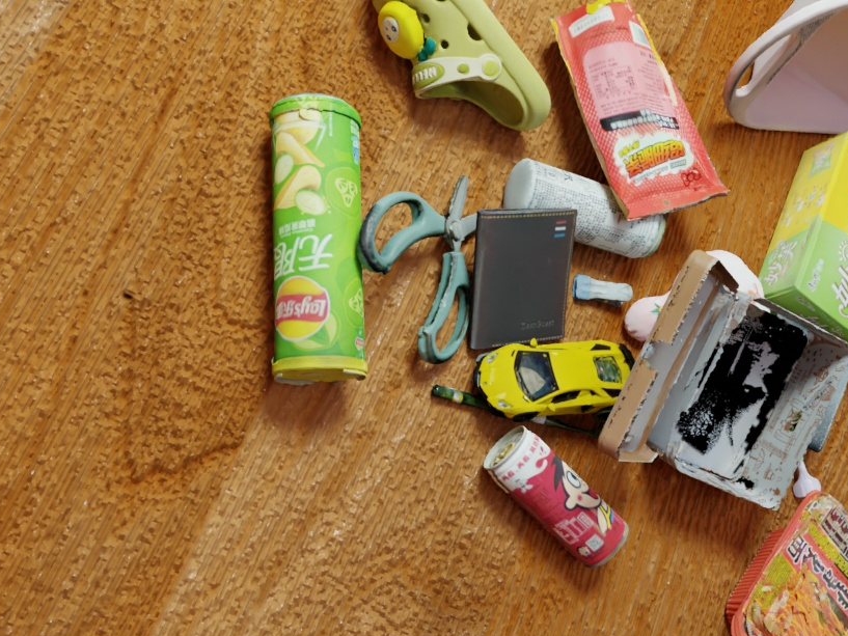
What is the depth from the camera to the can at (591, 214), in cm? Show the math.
Edge pixels: (509, 175), (658, 245)
Actual size parallel to the image plane: about 15.2 cm
Size in pixels = sqrt((658 - 509)^2 + (245 - 175)^2) = 165 px
Focal length: about 950 px
Depth = focal length * actual size / size in pixels = 950 * 15.2 / 165 = 87.5 cm
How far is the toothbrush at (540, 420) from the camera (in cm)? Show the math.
Edge pixels: (430, 390), (599, 432)
Actual size parallel to the image plane: about 15.4 cm
Size in pixels = sqrt((599 - 430)^2 + (432 - 390)^2) = 174 px
Depth = focal length * actual size / size in pixels = 950 * 15.4 / 174 = 84.1 cm
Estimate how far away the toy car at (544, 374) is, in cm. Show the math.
Edge pixels: (473, 378), (635, 362)
Actual size parallel to the image plane: about 14.3 cm
Size in pixels = sqrt((635 - 473)^2 + (378 - 362)^2) = 163 px
Depth = focal length * actual size / size in pixels = 950 * 14.3 / 163 = 83.3 cm
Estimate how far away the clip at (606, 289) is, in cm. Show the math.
Edge pixels: (572, 286), (632, 295)
Actual size parallel to the image plane: about 5.8 cm
Size in pixels = sqrt((632 - 572)^2 + (295 - 286)^2) = 61 px
Depth = focal length * actual size / size in pixels = 950 * 5.8 / 61 = 90.3 cm
